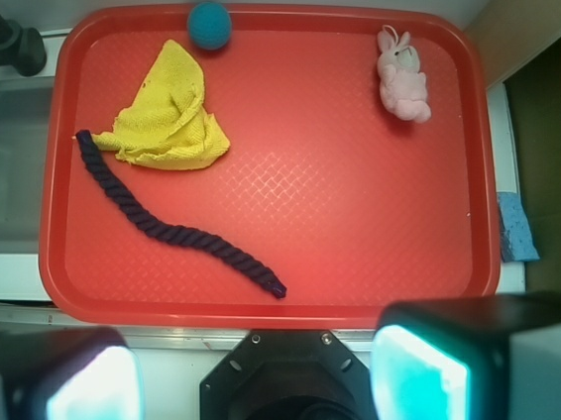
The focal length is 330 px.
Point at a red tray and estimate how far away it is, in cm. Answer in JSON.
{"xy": [353, 220], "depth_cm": 29.1}
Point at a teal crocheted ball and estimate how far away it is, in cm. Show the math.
Location: (209, 25)
Edge pixels: (187, 26), (231, 26)
Span in the image = 231 - 187 = 44 px
True span ~ 3.9 cm
Depth = focal length * true span / span in the image = 330 * 3.9 / 44 = 29.2 cm
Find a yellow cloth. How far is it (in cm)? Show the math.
Location: (167, 115)
Edge pixels: (137, 94), (217, 159)
Span in the image = sqrt((217 - 137)**2 + (159 - 94)**2) = 103 px
True span ~ 9.3 cm
Depth = focal length * true span / span in the image = 330 * 9.3 / 103 = 29.8 cm
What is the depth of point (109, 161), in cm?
29.2
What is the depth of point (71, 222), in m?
0.288
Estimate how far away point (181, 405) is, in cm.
27.9
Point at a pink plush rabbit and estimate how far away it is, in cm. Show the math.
Location: (402, 75)
Edge pixels: (380, 77), (422, 71)
Span in the image = sqrt((422 - 380)**2 + (77 - 71)**2) = 42 px
True span ~ 3.8 cm
Depth = focal length * true span / span in the image = 330 * 3.8 / 42 = 29.9 cm
